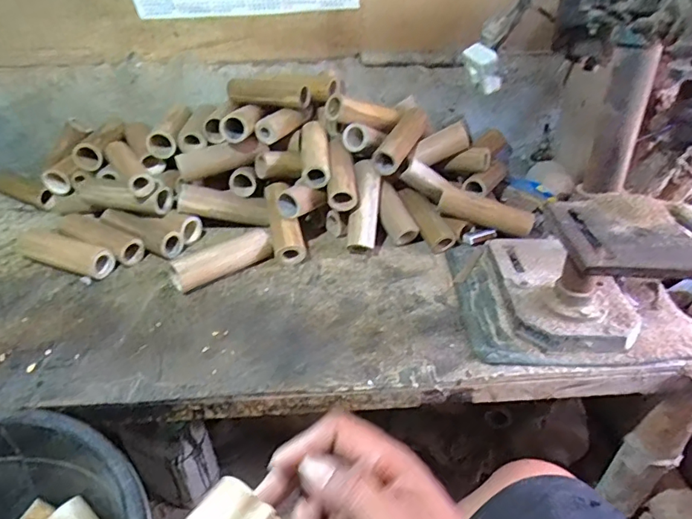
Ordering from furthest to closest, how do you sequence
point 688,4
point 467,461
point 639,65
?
point 467,461 → point 639,65 → point 688,4

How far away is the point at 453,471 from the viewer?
1060 millimetres

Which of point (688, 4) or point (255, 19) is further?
point (255, 19)

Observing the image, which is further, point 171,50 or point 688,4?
point 171,50

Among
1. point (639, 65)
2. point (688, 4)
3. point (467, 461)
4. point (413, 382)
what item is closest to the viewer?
point (688, 4)

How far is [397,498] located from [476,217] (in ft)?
2.441

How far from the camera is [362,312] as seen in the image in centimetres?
78.7

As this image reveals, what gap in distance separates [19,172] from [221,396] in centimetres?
90.1

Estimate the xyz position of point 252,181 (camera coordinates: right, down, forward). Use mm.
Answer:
(-190, -157, 973)

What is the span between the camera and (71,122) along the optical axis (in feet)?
3.499

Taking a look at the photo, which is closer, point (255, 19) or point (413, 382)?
point (413, 382)

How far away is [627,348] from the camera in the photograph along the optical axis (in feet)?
2.224

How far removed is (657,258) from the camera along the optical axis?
1.572 ft

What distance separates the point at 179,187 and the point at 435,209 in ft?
1.736

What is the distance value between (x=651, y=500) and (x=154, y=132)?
1.151m

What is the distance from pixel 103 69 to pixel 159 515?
99.2 cm

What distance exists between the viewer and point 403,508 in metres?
0.258

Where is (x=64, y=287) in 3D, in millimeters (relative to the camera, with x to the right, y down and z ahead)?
(-491, 49, 838)

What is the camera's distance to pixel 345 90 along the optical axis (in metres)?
1.126

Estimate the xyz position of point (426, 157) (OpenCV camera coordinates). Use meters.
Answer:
(0.174, -0.219, 1.036)

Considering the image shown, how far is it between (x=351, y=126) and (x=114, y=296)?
0.543 m

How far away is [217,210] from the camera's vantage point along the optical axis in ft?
3.110

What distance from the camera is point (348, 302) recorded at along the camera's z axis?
0.811m
